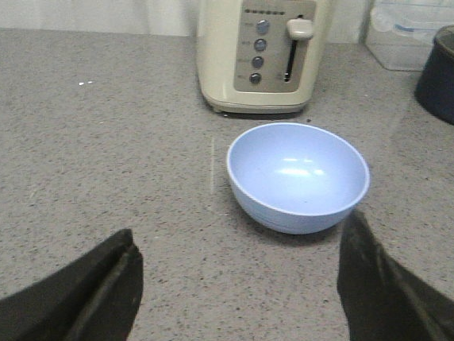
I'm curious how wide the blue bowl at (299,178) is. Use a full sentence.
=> Measured across, the blue bowl at (299,178) comes to 5.0 in.
